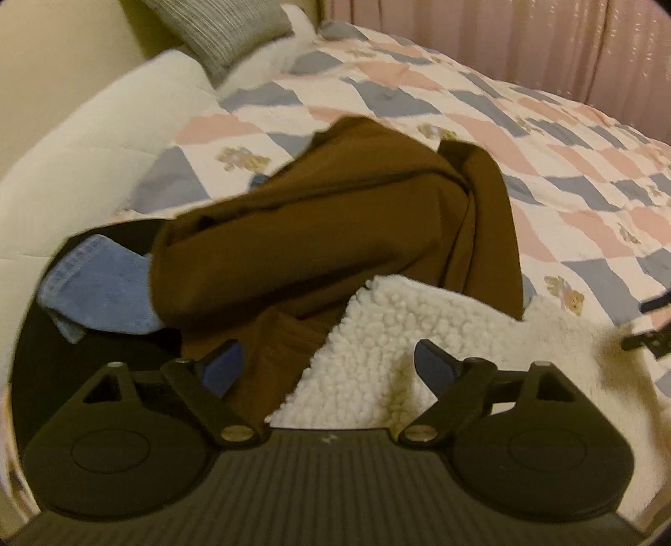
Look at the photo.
Less than 66 cm between the lens and point x=209, y=171?
Answer: yes
Less than 24 cm between the lens and point x=197, y=147?
Answer: no
Less than 40 cm between the lens and point x=439, y=130?
Answer: no
Less than 30 cm between the lens and point x=460, y=200?
Answer: yes
Less than 300 cm between the lens and point x=492, y=61?
Answer: yes
Less than 30 cm between the lens and point x=397, y=283?
Answer: yes
